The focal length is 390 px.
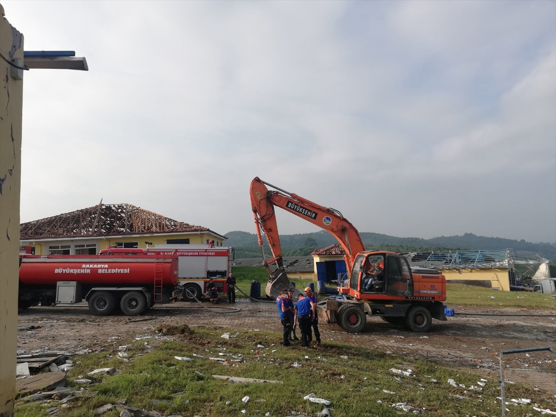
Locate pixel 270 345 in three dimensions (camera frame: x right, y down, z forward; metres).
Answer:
(-0.19, 3.41, 9.74)

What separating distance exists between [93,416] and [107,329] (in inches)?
302

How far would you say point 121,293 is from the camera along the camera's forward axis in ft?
50.5

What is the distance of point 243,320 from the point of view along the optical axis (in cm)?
1427

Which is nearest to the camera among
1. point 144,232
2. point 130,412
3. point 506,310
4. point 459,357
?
point 130,412

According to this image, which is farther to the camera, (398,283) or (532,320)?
(532,320)

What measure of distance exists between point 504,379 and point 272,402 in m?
5.96

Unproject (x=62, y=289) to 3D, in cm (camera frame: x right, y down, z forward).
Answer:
(-830, 314, 1513)

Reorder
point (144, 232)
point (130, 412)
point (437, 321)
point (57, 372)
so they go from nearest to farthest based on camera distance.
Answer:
point (130, 412)
point (57, 372)
point (437, 321)
point (144, 232)

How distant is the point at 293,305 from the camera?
10.6 metres

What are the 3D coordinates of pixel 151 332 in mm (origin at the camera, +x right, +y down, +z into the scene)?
(-3416, 3347, 10633)

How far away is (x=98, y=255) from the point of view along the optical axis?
1605 cm

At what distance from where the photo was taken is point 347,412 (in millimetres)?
5332

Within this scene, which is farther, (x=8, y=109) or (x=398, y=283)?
(x=398, y=283)

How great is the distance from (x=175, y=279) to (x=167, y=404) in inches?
438

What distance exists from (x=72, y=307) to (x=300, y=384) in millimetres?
14800

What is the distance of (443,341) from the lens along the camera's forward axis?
1194 centimetres

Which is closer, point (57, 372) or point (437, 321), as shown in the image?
point (57, 372)

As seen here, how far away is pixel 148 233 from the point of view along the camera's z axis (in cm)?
2830

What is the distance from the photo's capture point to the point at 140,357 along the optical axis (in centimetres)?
752

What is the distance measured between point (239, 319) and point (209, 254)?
6.07 meters

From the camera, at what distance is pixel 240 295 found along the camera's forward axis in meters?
23.2

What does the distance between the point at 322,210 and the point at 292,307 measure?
5.29 metres
